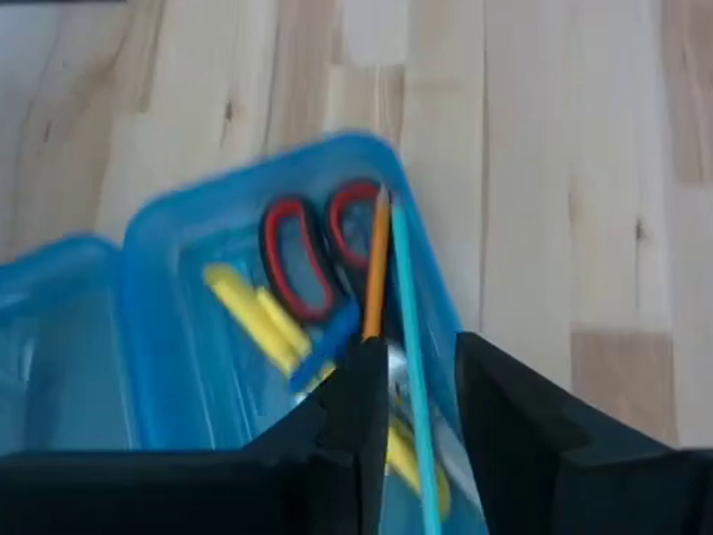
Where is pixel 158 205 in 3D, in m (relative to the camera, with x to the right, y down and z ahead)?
(-0.098, -0.030, 0.241)

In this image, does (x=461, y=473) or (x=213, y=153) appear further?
(x=213, y=153)

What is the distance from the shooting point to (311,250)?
0.249 m

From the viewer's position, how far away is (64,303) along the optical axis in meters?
0.279

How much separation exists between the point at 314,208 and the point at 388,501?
149 millimetres

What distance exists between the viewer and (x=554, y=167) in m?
0.245

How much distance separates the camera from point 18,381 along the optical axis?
27.4 centimetres

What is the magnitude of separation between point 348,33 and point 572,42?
4.98 inches

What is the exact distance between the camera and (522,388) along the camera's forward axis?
0.249ft

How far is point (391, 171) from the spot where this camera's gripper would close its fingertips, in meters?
0.141

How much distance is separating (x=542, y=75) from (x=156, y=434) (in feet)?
0.863

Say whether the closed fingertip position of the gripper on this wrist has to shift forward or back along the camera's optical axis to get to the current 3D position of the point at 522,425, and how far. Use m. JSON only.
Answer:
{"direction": "back", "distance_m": 0.043}

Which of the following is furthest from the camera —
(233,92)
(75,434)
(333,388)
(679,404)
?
(233,92)

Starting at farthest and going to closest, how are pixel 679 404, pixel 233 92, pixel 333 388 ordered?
1. pixel 233 92
2. pixel 679 404
3. pixel 333 388

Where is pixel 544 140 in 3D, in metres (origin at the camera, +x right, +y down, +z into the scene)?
(0.099, -0.067, 0.249)

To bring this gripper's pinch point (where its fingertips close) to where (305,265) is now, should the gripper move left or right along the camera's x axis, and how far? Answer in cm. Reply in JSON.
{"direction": "left", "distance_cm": 4.1}

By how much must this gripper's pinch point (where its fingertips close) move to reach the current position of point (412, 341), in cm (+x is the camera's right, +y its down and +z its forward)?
(1.2, 1.4, 11.6)

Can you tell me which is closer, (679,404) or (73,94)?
(679,404)

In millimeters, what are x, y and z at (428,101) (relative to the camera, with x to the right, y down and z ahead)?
(40, -91, 265)

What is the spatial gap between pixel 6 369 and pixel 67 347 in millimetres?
39

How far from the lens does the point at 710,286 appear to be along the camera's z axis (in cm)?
22.0

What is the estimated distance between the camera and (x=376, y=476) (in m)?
0.075

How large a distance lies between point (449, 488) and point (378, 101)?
0.668ft

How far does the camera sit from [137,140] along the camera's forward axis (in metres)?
0.292

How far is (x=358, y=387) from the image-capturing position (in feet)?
0.255

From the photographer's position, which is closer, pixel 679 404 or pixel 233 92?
pixel 679 404

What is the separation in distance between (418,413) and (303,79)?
196 millimetres
